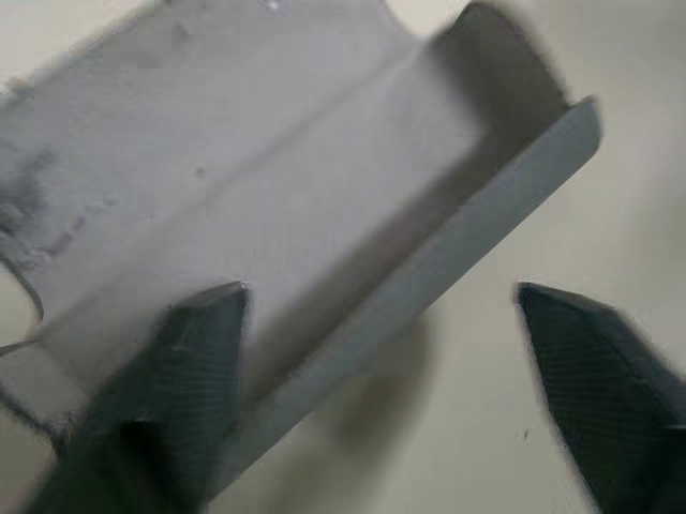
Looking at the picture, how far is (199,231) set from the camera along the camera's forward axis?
4.44 inches

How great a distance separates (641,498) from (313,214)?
0.300 feet

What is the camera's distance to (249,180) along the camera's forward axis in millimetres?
119

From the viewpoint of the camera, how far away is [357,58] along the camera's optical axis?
13.2cm

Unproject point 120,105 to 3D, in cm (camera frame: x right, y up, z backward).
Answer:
(-6.4, 4.4, -11.9)

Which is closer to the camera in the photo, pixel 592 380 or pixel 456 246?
pixel 592 380

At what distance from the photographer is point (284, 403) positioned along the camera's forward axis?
85 mm

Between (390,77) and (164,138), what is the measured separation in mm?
70

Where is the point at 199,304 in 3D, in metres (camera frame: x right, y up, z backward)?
(-0.026, -0.008, -0.077)

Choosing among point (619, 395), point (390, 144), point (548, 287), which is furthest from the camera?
point (390, 144)

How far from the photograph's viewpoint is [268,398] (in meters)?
0.09

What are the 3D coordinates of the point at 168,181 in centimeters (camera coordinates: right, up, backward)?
(-4.8, 2.1, -11.5)

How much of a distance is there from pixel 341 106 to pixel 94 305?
0.287 ft

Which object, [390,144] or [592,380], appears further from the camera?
[390,144]

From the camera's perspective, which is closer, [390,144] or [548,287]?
[548,287]

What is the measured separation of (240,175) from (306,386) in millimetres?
63

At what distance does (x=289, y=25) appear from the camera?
0.13m

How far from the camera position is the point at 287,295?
112 mm

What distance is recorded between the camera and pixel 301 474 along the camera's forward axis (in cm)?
10.3

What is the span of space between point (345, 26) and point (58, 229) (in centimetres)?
10.4

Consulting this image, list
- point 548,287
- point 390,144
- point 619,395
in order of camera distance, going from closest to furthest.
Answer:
point 619,395 → point 548,287 → point 390,144

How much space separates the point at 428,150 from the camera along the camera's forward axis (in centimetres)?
12.4
